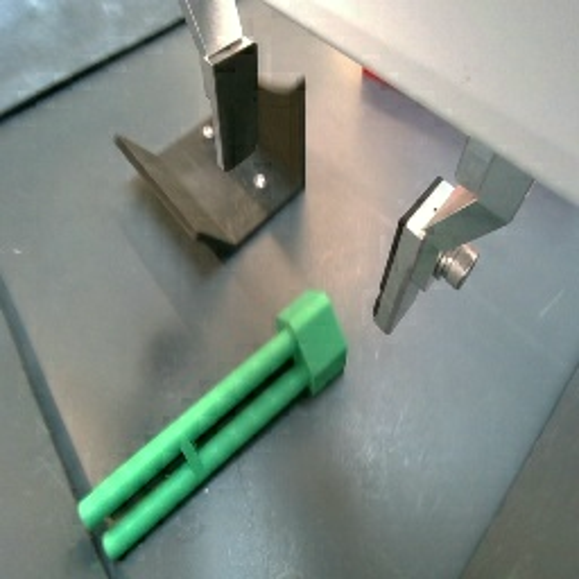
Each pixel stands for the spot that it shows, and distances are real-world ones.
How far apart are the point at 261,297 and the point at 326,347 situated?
0.07m

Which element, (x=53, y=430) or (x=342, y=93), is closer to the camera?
(x=53, y=430)

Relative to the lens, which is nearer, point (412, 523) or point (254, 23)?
point (412, 523)

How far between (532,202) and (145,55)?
429mm

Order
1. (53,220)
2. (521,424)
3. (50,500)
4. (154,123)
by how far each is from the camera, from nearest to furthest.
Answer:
(50,500), (521,424), (53,220), (154,123)

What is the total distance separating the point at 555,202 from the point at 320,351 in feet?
0.75

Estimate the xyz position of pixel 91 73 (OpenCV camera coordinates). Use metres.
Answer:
(-0.227, -0.194, 0.416)

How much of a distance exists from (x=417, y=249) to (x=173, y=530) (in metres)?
0.17

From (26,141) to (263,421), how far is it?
0.34 metres

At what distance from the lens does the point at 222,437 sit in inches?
7.73

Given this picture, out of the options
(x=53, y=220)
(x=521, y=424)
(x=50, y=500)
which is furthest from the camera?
(x=53, y=220)

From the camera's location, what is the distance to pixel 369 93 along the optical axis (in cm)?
36.6

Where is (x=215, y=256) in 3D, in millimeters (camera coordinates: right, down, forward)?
(-52, -20, 275)

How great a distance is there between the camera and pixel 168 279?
0.27m

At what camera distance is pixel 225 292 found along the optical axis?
0.26 metres

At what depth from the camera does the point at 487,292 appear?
0.25 metres

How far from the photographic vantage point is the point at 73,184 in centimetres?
32.5

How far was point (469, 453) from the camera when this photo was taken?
7.77 inches

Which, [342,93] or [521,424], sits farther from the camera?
[342,93]

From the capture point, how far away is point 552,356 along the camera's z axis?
222 mm

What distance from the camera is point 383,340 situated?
0.23 m

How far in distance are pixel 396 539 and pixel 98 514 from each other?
5.86 inches

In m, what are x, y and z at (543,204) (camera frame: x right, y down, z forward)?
(0.210, -0.052, 0.281)
